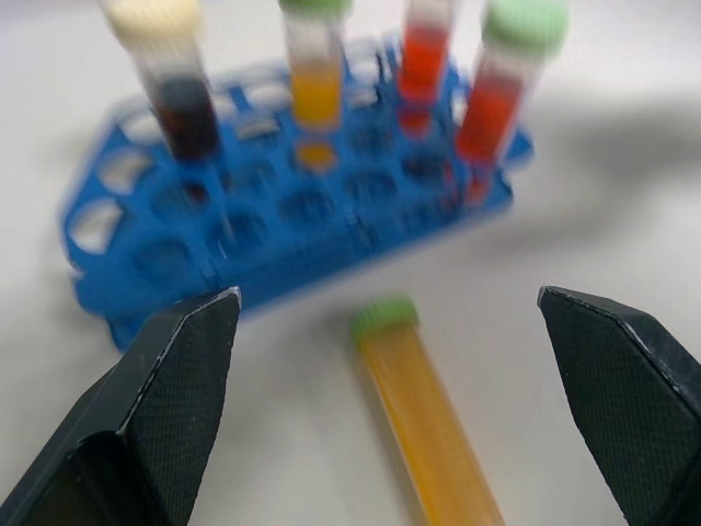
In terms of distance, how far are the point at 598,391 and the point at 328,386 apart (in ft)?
0.465

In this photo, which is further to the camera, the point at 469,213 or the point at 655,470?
the point at 469,213

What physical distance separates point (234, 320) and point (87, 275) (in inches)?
4.72

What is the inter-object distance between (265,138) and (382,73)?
0.091 meters

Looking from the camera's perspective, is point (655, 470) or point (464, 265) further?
point (464, 265)

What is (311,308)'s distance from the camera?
22.9 centimetres

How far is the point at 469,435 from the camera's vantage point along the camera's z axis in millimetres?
196

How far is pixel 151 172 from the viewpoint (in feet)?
0.716

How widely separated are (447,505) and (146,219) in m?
0.179

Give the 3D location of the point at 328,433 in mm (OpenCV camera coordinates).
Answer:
(-9, 75, 193)

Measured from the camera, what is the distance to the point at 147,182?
21.3 centimetres

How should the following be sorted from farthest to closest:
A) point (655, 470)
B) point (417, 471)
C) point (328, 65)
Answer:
point (328, 65), point (417, 471), point (655, 470)

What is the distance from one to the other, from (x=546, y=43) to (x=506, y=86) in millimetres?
24

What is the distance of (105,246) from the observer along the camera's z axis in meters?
0.198

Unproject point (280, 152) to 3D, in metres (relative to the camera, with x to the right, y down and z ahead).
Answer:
(-0.037, -0.061, 0.235)

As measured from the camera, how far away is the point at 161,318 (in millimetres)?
75

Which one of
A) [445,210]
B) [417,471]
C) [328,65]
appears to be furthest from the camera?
[445,210]

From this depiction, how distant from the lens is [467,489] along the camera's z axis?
17.7 cm

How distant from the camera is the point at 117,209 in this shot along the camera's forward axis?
22.7 cm

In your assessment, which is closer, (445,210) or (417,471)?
(417,471)

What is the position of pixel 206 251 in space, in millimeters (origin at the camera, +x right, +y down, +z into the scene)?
(-64, -6, 195)

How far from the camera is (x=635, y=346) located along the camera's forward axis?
0.069 meters
